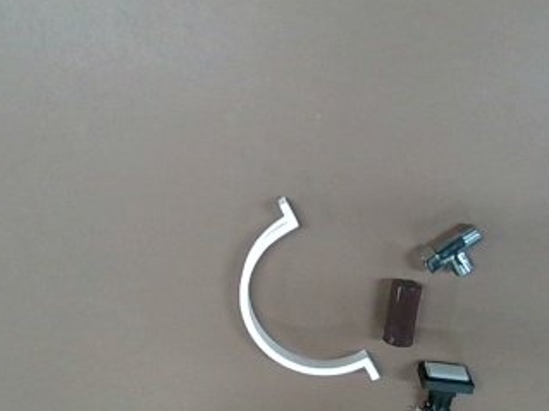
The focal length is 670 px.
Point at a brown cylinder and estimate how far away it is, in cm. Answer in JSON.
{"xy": [403, 308], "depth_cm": 63.6}
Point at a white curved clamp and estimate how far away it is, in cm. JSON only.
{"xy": [360, 360], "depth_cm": 65.3}
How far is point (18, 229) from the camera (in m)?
0.64
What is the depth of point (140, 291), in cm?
65.6
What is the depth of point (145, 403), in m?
0.68
